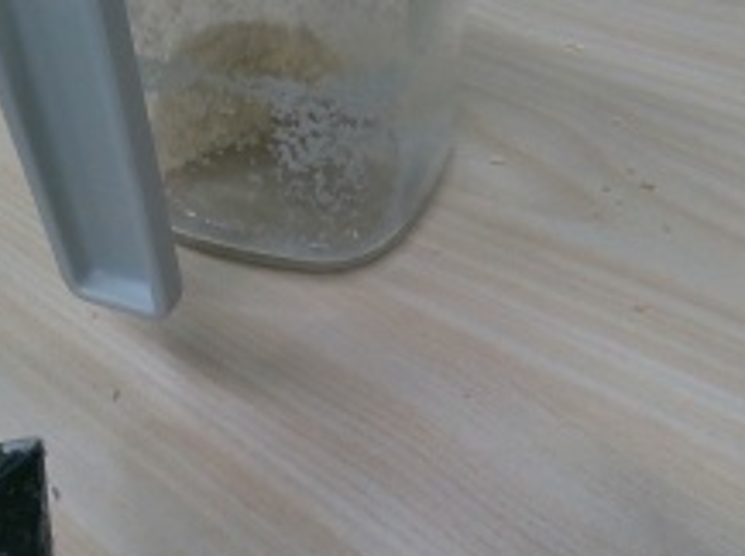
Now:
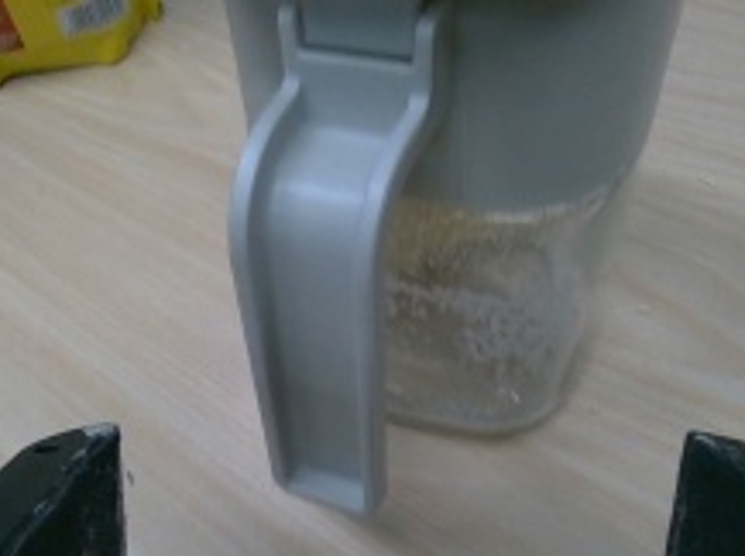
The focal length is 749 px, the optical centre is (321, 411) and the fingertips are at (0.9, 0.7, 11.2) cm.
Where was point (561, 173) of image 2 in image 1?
out of view
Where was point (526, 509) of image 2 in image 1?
[353, 340]
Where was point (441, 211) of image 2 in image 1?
out of view
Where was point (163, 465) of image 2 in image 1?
out of view
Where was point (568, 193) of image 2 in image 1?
out of view
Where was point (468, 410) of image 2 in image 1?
[295, 239]
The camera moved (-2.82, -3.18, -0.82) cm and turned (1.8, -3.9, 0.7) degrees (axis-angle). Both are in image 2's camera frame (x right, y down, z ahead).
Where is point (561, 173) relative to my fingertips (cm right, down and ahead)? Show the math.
Match in image 1: out of view, so can't triangulate
Depth ≈ 12.1 cm
Right of the camera = (x − centre x) × depth / focal length = (561 − 321) × 12.1 / 749 = 3.9 cm
Down from the camera = (y − centre y) × depth / focal length = (173 − 411) × 12.1 / 749 = -3.8 cm
From the fingertips = (right, down, depth) − fingertips = (3.9, -3.8, 12.1) − (0.9, 0.7, 11.2) = (3.0, -4.5, 0.9) cm
Between the fingers? no
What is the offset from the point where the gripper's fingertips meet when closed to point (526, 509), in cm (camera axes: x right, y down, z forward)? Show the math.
Match in image 1: (353, 340)
Lens distortion: small
Corrected for the turn = (353, 340) rotated by (-1.8, 3.9, -0.7) degrees = (403, 363)
Disparity in y = 363 − 509 = -146 px
Pixels from centre = 363 − 411 = -48 px
Depth = (focal length × move down − pixels from centre × move ahead) / disparity = (749 × (-3.18) − (-48) × (-0.82)) / (-146) = (-2381.82 − 39.36) / (-146) = -2421.18 / (-146) = 16.6 cm
Right of the camera = (x − centre x) × depth / focal length = (526 − 321) × 16.6 / 749 = 4.5 cm
Down from the camera = (y − centre y) × depth / focal length = (509 − 411) × 16.6 / 749 = 2.2 cm
From the fingertips = (right, down, depth) − fingertips = (4.5, 2.2, 16.6) − (0.9, 0.7, 11.2) = (3.6, 1.5, 5.4) cm
Between the fingers? no
